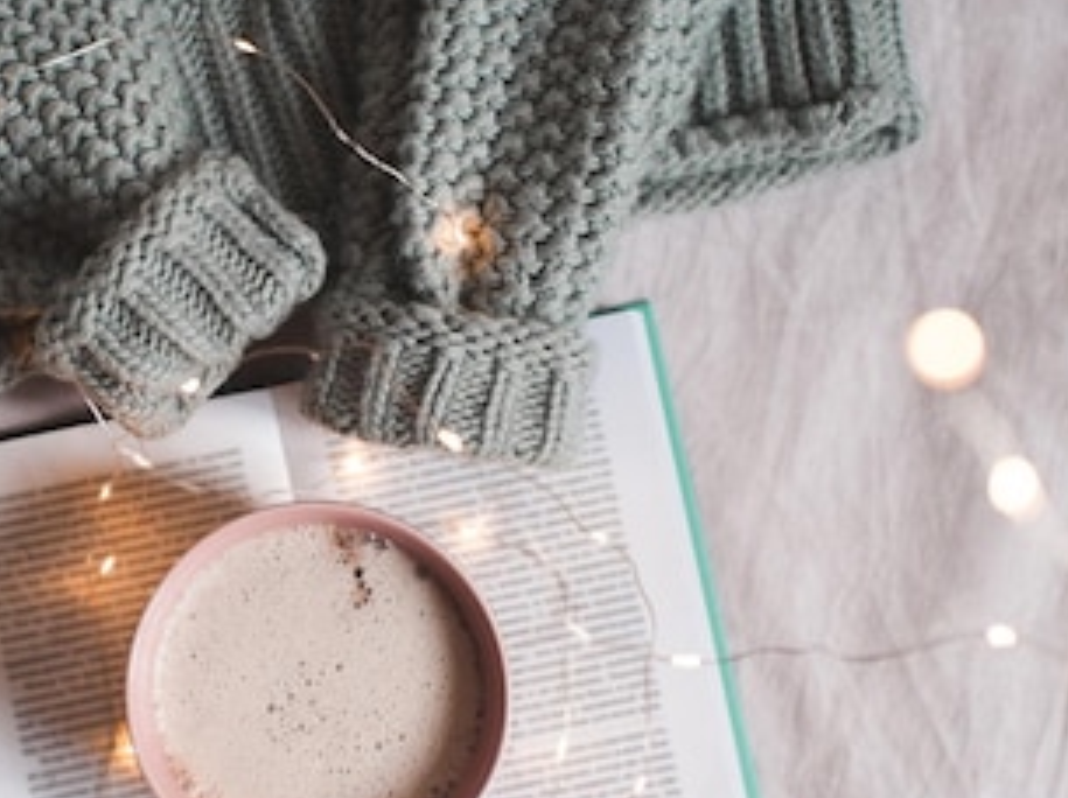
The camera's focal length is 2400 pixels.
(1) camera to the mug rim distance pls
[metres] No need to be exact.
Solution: Roughly 0.71 m from the viewpoint.
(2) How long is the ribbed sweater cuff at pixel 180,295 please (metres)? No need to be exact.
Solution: Around 0.08 m, longest side.
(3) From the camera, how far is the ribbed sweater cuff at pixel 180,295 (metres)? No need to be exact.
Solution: Roughly 0.70 m from the viewpoint.
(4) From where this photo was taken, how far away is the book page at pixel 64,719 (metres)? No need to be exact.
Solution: That's 0.75 m.
